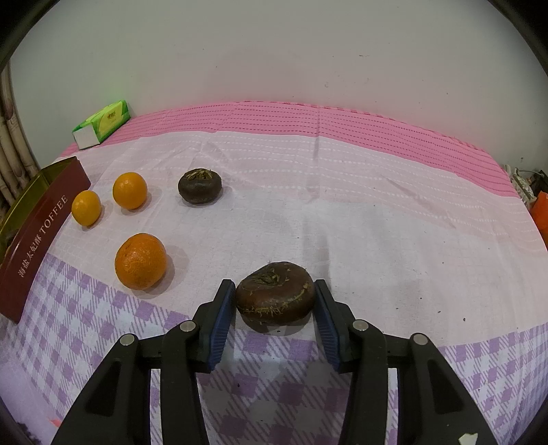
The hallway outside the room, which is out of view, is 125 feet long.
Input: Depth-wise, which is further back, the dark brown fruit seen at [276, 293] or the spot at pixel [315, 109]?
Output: spot at pixel [315, 109]
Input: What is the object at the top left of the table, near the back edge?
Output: It is a small green and yellow box.
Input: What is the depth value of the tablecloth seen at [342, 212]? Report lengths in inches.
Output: 6.5
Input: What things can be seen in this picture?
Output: Orange fruits, dark round fruits, a small box, a dark red box, a tablecloth and black gripper fingers
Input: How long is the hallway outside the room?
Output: The hallway is 125 feet long.
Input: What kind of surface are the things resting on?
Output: A table covered with a cloth
